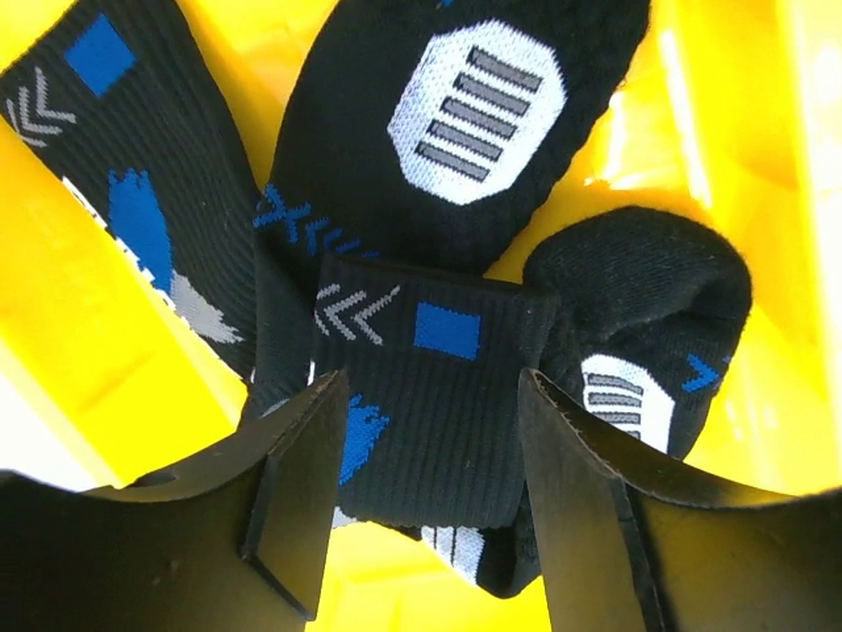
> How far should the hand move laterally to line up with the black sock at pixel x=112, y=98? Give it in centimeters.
10.3 cm to the left or so.
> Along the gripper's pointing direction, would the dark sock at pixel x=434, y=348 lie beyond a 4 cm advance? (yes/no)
no
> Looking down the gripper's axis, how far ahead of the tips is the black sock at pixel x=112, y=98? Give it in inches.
About 3.0 in, forward only.
